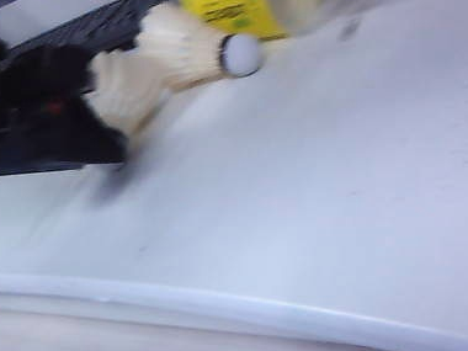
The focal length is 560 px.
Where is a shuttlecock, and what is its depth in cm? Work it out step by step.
Position in the image: (193, 51)
Opposite edges: (141, 33), (245, 75)
Apparent span = √((245 - 141)² + (75 - 33)²) = 112 px
Actual span ≈ 8.1 cm
Depth = focal length · actual span / apparent span = 560 · 8.1 / 112 = 40.5 cm
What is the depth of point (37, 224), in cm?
37.9
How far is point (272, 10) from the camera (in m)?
0.39
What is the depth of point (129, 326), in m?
0.35
